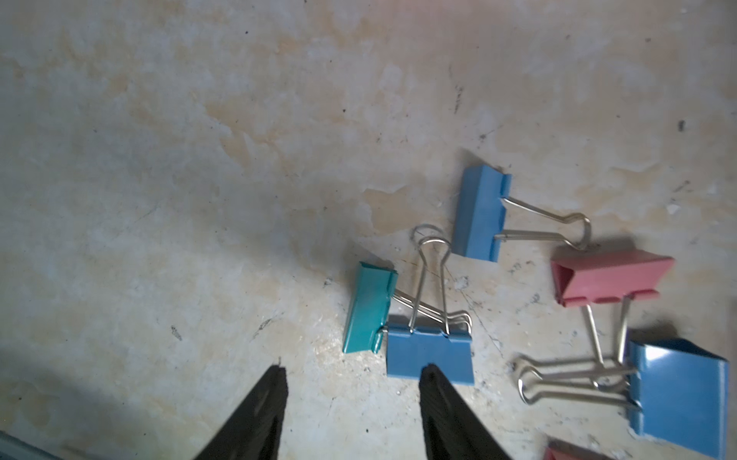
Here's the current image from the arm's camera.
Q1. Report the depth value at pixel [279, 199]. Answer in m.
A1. 0.177 metres

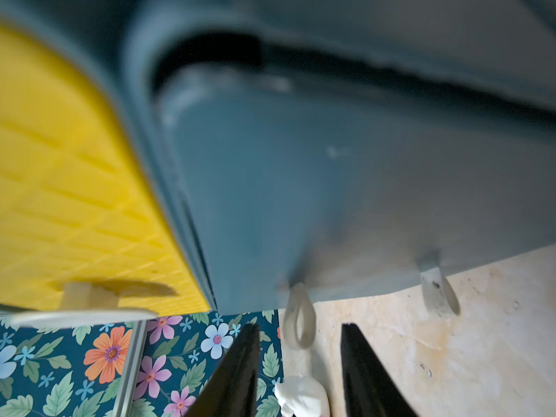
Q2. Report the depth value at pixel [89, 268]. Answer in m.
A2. 0.075 metres

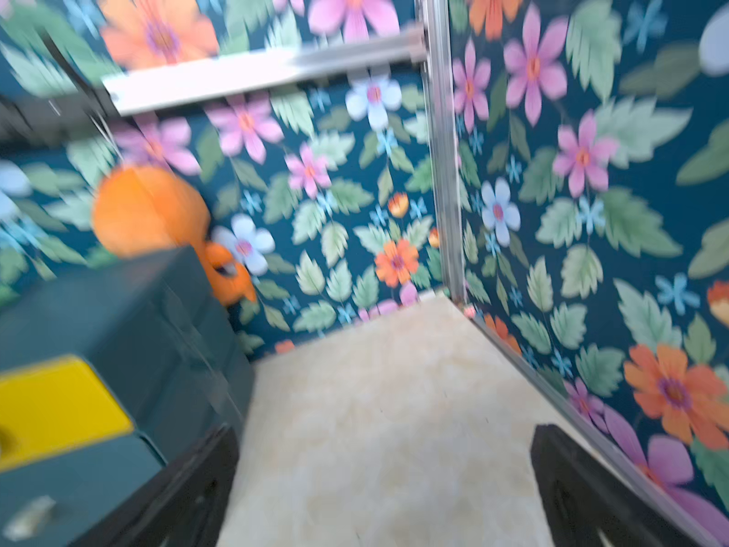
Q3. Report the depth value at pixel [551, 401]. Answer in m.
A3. 0.362 metres

